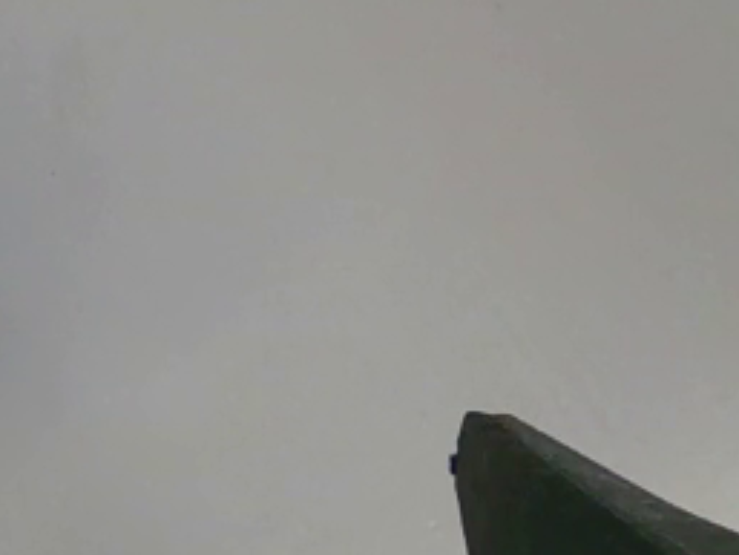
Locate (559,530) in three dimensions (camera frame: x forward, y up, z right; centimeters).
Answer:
(12.3, -2.4, 1.7)

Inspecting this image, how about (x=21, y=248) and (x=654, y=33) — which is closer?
(x=21, y=248)

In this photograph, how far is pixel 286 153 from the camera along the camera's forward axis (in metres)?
0.293

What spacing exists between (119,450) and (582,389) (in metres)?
0.107

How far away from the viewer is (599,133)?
0.303 meters

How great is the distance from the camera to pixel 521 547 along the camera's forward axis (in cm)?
13.4

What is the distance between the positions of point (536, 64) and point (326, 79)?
48mm

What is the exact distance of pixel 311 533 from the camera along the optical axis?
288mm

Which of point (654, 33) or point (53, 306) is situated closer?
point (53, 306)

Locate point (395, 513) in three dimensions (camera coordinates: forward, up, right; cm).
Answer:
(29.1, -5.4, 0.5)

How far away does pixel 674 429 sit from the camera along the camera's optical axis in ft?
0.989

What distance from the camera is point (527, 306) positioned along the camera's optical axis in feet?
0.979

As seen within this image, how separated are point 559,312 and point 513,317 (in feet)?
0.034

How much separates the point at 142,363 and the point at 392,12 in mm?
101

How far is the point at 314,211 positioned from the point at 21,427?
3.35 inches

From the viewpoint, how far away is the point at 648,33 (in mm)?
306

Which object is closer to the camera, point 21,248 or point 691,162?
point 21,248

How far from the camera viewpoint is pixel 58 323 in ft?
0.929

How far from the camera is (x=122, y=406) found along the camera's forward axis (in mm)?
284

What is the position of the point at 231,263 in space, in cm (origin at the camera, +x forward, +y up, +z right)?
(29.0, 0.3, -3.3)
